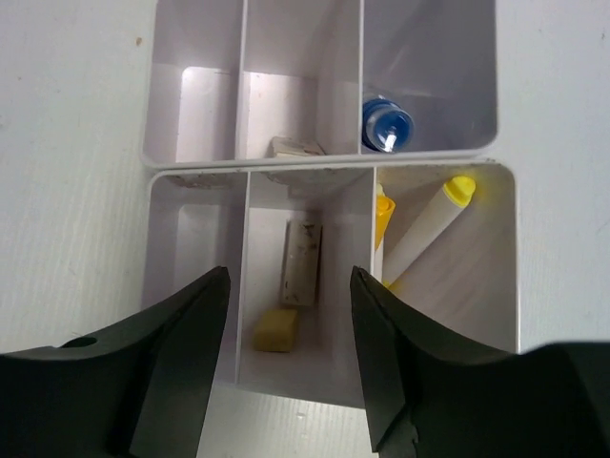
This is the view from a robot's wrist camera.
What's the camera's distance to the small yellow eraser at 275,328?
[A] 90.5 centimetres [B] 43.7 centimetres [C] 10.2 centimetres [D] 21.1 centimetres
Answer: [D]
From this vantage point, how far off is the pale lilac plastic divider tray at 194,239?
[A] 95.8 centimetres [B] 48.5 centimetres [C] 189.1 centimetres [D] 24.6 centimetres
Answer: [D]
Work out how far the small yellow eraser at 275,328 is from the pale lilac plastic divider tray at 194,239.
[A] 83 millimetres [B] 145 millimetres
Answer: [A]
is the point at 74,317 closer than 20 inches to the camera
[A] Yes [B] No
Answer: [A]
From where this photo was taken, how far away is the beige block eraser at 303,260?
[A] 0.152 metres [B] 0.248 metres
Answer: [B]
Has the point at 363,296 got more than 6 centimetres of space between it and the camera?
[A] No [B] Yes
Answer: [B]
